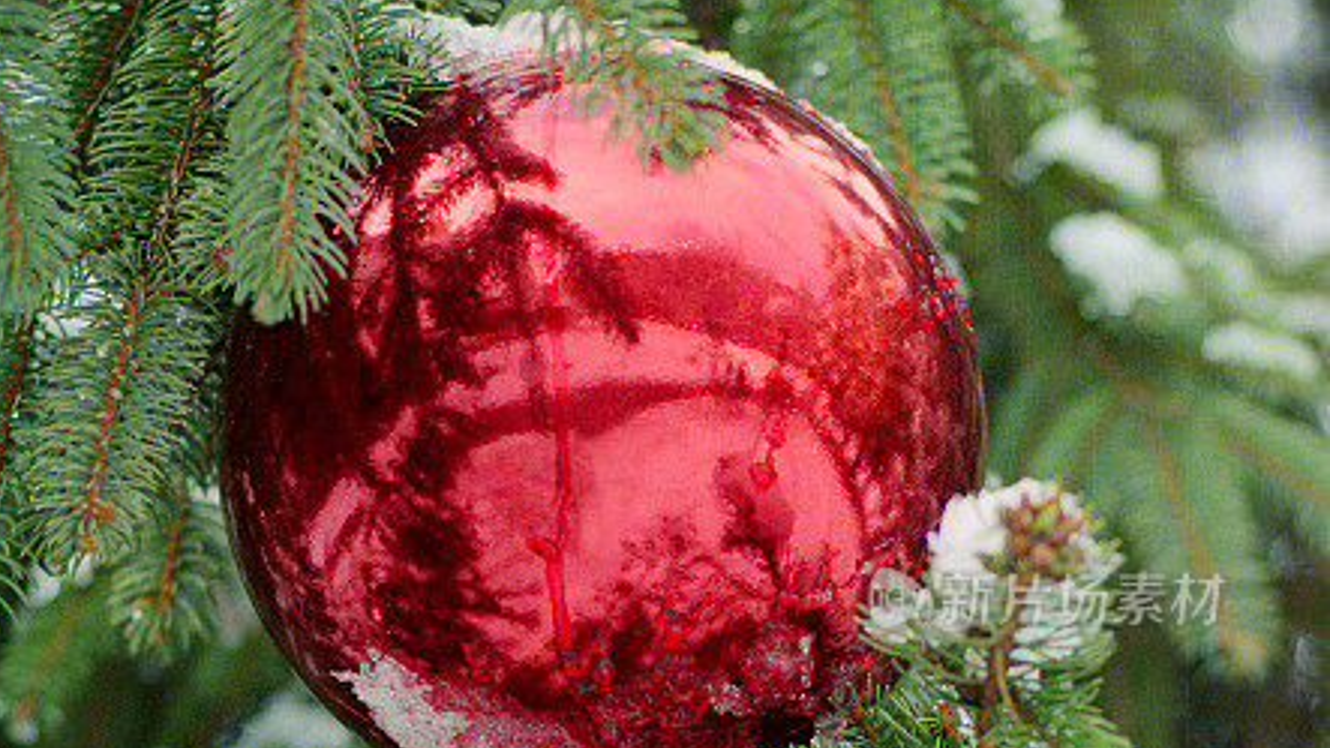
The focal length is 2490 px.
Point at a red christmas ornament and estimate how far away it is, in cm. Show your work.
Pixel: (601, 449)
Edges: (361, 731), (848, 142)
Apparent size = √((848 - 361)² + (731 - 142)²) = 764 px
True size ≈ 12.8 cm
Depth = focal length × true size / apparent size = 2490 × 12.8 / 764 = 41.7 cm
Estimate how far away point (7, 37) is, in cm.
43.0
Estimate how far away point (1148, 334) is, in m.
0.752
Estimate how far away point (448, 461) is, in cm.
41.4
